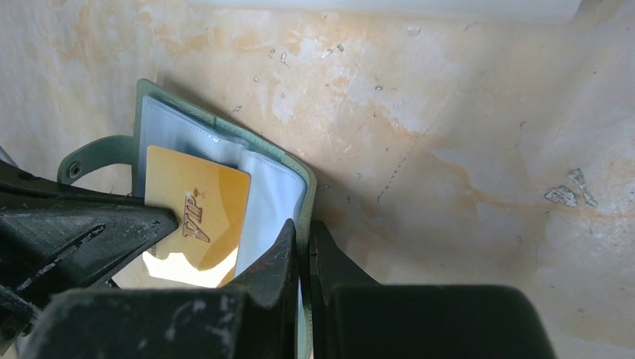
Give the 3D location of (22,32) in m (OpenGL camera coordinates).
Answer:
(-0.267, 0.133, -0.293)

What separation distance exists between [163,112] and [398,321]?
0.17m

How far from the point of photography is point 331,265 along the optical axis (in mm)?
92

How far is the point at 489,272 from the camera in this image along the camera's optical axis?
114 millimetres

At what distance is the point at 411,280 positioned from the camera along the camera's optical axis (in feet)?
0.43

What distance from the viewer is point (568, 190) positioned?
0.313 feet

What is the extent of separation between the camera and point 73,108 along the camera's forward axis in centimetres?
27.2

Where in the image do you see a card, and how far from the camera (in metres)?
(196, 216), 0.172 metres

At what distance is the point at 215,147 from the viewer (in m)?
0.16

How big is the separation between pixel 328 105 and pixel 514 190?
0.07 meters

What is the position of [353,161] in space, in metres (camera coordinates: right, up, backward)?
(0.015, 0.007, -0.134)

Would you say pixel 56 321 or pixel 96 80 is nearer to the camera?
pixel 56 321

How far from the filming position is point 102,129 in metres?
0.25

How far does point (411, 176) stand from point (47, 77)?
0.33 metres

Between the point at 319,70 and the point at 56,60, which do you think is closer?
the point at 319,70

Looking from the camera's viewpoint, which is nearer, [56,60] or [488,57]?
[488,57]

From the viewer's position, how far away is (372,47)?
0.388 ft

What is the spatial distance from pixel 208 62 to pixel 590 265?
178 millimetres
